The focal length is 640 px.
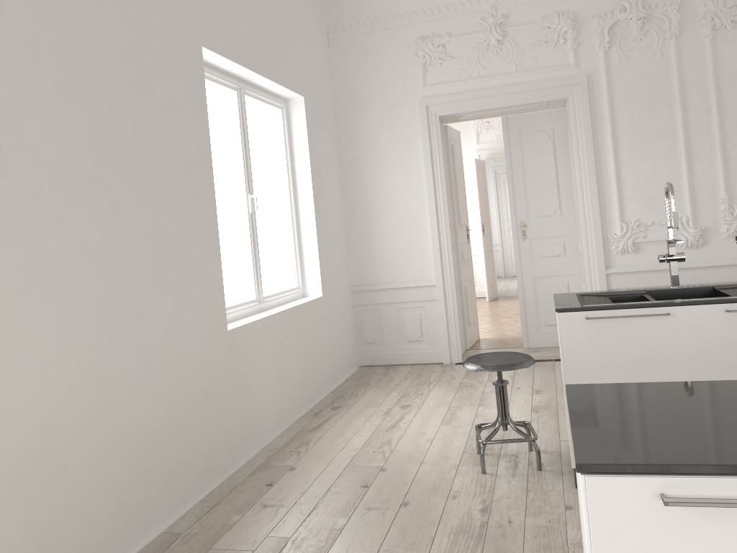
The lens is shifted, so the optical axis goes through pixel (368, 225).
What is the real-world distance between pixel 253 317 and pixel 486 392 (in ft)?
6.41

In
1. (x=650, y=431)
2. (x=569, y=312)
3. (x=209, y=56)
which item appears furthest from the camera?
(x=209, y=56)

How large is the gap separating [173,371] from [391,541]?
55.1 inches

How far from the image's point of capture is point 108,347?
2866 mm

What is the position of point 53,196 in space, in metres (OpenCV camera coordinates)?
(-1.30, -0.12, 2.63)

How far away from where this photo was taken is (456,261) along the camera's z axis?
6.74 m

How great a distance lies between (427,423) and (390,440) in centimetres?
39

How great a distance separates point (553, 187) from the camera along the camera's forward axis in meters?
6.47

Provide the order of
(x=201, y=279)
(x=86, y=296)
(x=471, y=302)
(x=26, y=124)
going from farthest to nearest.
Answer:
(x=471, y=302), (x=201, y=279), (x=86, y=296), (x=26, y=124)

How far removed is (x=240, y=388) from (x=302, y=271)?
177 centimetres

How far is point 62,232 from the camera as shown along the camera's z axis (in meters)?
2.66

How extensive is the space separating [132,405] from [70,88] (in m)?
1.47

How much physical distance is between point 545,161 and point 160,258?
4365 millimetres

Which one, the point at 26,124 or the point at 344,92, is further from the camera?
the point at 344,92

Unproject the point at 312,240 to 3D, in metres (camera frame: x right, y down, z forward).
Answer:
(-0.49, 0.14, 5.63)

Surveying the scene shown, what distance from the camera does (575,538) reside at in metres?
2.64

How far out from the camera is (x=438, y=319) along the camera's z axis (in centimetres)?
623

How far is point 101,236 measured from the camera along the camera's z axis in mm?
2890

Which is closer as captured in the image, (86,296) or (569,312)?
(86,296)

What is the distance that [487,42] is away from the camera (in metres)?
6.03

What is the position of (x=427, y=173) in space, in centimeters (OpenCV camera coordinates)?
(57, -51, 621)

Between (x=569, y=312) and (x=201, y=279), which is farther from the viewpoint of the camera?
(x=201, y=279)

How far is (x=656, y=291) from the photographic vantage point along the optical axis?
11.4ft
